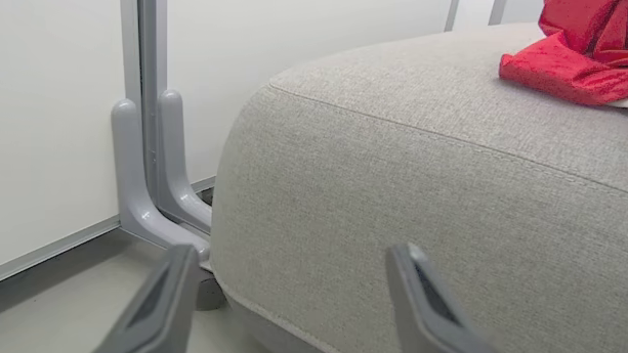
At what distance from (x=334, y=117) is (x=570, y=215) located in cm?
18.7

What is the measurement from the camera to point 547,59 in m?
0.382

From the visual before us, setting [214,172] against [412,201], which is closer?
[412,201]

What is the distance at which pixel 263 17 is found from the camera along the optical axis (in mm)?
833

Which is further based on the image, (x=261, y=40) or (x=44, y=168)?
(x=261, y=40)

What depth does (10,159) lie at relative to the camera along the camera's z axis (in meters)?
0.544

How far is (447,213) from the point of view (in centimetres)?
34.9

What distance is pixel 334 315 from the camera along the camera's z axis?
42.7 centimetres

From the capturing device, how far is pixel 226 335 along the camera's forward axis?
0.613 metres

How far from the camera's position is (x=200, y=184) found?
0.836 meters

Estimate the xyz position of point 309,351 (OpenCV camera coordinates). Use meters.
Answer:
(-0.004, 0.170, 0.471)

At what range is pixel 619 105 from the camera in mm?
367

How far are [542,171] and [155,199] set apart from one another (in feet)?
1.929

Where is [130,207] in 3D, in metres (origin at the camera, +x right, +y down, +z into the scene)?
(-0.259, 0.043, 0.701)

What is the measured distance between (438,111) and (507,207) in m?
0.094

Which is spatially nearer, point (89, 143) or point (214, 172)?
point (89, 143)

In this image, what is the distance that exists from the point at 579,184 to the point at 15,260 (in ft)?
1.948

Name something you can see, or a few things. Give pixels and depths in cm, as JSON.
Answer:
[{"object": "grey post", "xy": [144, 74], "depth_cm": 67.8}]
